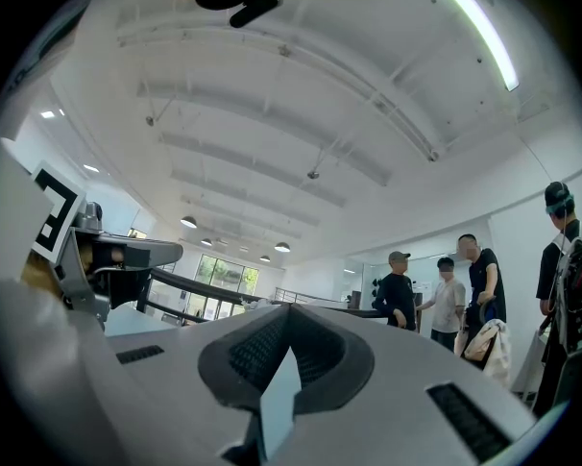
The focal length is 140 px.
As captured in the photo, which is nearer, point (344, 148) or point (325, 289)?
point (344, 148)

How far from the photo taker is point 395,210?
2.322m

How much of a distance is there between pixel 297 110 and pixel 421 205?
249.3cm

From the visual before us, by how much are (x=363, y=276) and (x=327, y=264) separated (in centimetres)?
122.7

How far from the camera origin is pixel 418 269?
2.701m

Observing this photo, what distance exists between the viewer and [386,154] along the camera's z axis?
2.142 metres

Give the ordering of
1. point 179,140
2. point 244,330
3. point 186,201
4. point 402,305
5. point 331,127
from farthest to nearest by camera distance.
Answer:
point 186,201 → point 179,140 → point 331,127 → point 402,305 → point 244,330

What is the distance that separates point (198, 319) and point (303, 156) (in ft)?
9.916

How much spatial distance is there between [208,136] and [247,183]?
1.577m

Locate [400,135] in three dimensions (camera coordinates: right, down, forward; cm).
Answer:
(173.8, -156.1, 172.6)

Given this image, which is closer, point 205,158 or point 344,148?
point 344,148

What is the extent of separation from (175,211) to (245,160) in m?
3.685

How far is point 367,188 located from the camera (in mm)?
3058

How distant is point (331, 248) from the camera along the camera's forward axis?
3.905 meters

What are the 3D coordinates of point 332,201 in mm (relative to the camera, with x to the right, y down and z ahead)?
(1093, -833, 3665)

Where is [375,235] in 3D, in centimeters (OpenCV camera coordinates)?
(168.8, 5.6, 263.1)

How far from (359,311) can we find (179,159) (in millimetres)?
5096

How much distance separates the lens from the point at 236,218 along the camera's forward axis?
5.041 m

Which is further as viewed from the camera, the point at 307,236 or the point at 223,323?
the point at 307,236

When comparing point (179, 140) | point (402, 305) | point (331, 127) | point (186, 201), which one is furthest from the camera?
point (186, 201)

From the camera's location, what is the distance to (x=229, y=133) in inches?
98.49

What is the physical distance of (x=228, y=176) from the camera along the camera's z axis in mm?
3703

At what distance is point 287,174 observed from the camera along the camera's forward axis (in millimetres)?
3363
